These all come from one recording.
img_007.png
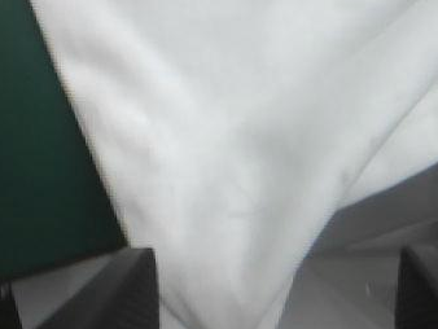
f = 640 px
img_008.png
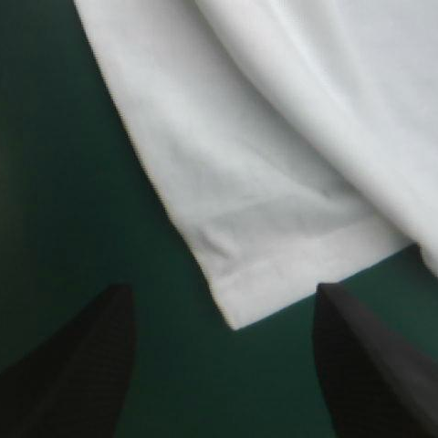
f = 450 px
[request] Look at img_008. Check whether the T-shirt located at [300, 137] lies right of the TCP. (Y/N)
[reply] Y
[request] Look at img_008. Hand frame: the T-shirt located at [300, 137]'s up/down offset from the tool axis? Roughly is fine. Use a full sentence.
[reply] Measured in the wrist cam image, the T-shirt located at [300, 137]'s vertical distance from the end effector's aim line is 3 cm up.
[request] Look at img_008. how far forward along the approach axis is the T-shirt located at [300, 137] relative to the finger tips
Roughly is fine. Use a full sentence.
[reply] Depth-wise, along the approach, the T-shirt located at [300, 137] lies in front of the fingers by 7 cm.
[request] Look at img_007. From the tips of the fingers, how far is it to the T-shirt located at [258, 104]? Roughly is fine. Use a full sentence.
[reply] The T-shirt located at [258, 104] is located 10 cm from the end effector's fingertips.
